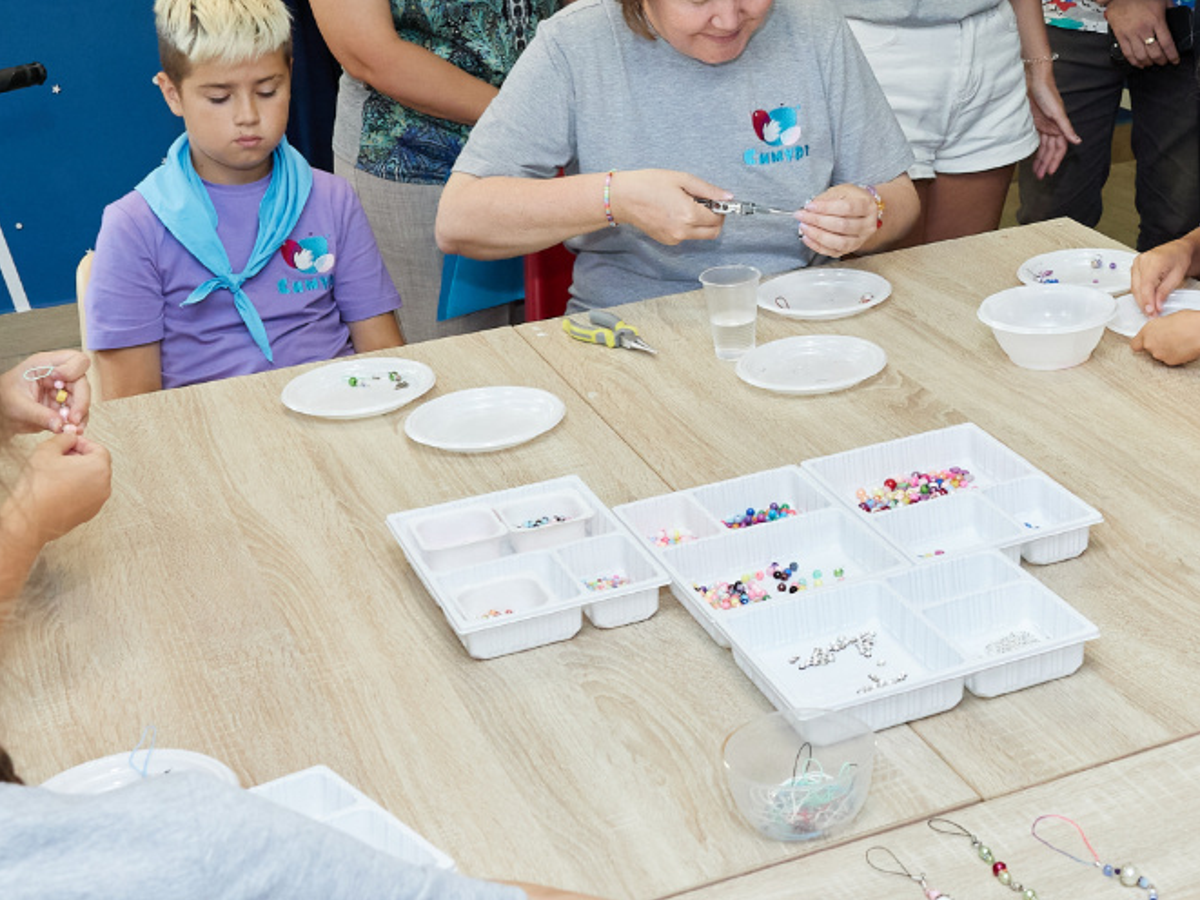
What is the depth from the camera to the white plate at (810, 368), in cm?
232.8
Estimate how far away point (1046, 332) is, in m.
2.346
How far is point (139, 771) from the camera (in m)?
1.476
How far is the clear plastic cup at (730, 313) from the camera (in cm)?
235.2
